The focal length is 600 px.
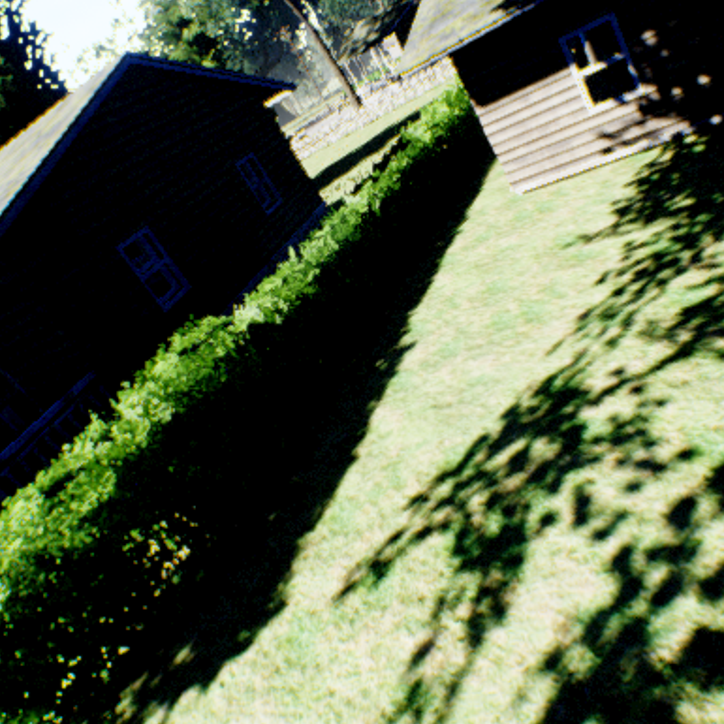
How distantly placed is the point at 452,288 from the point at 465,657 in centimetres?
695

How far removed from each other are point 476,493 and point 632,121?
8575mm

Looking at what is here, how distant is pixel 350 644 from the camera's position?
573cm

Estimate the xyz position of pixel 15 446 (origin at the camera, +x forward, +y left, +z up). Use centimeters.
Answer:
(935, 520, -122)

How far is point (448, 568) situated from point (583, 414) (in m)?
2.15

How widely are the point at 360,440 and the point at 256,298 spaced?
11.2 feet

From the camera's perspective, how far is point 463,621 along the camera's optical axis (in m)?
5.27

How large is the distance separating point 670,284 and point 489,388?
2602 millimetres

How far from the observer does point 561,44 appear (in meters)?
10.7

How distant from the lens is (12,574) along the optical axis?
597 cm

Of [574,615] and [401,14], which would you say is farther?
[401,14]

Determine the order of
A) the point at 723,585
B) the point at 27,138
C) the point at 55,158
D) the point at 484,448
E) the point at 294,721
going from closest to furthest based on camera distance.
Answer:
1. the point at 723,585
2. the point at 294,721
3. the point at 484,448
4. the point at 55,158
5. the point at 27,138

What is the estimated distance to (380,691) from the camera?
5.19m

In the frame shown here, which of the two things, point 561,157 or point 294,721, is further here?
point 561,157

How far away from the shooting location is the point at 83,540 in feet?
20.4

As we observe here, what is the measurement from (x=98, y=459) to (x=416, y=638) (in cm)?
422

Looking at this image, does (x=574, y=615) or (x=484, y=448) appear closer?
(x=574, y=615)

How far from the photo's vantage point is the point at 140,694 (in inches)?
264

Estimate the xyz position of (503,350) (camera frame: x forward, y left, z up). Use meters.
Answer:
(8.27, -1.95, 0.19)

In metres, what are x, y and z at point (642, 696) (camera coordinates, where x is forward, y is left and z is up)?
(4.11, -1.81, -2.13)

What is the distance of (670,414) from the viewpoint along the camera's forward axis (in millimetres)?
5798

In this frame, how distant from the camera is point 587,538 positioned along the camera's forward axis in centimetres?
524

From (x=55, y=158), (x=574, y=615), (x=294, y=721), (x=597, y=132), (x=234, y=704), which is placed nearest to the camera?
(x=574, y=615)
